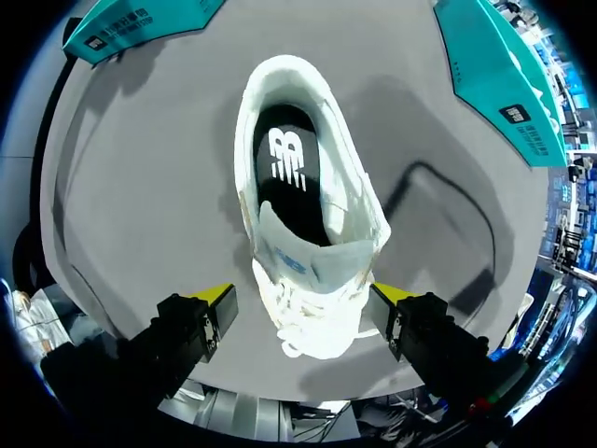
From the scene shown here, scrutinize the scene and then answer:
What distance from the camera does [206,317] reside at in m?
0.07

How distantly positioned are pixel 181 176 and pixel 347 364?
36.0 centimetres

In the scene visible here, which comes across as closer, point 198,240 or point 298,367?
point 198,240

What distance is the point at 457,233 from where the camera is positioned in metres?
0.23

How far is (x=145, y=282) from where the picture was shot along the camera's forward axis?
0.695ft

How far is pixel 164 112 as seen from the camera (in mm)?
188

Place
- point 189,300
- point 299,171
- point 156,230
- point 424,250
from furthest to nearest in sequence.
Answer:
point 424,250 → point 156,230 → point 299,171 → point 189,300

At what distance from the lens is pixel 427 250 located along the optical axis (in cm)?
23.0

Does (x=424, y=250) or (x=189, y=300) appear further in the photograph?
(x=424, y=250)

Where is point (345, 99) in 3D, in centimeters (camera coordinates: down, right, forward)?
(-13.6, 5.0, 20.1)

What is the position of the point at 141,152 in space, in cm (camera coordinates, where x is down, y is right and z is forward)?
(-8.5, -21.9, 19.2)

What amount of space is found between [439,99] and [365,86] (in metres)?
0.13

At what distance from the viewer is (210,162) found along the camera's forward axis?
20.2 cm

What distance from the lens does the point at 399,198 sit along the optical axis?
219 millimetres

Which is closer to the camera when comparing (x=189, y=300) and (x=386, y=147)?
(x=189, y=300)

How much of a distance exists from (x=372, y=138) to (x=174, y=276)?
0.30m

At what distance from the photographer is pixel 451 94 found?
0.667ft

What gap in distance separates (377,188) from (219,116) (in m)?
0.20

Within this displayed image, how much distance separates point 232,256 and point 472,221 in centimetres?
35.5

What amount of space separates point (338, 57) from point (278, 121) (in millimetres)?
142

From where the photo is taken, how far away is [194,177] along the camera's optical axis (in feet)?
0.66

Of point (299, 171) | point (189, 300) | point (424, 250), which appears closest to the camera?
point (189, 300)

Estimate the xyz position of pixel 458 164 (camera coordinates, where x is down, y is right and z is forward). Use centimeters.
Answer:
(-7.4, 22.9, 21.8)
